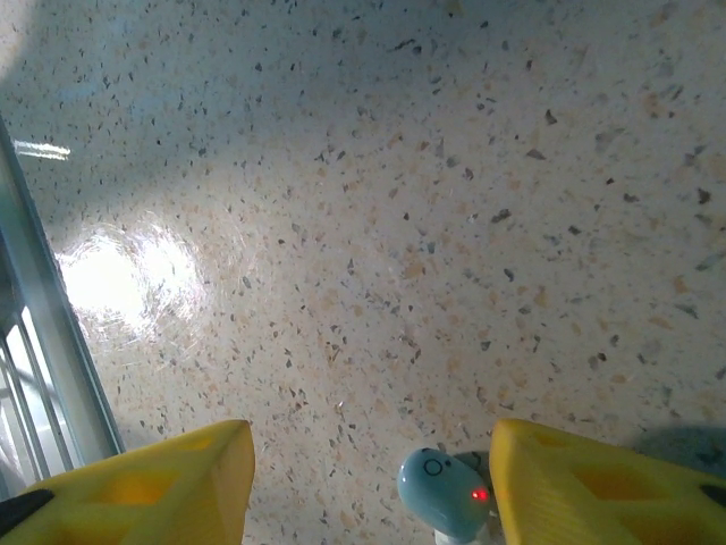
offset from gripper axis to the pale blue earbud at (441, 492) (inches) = right: 0.6, down: 0.6
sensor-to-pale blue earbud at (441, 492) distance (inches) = 3.9
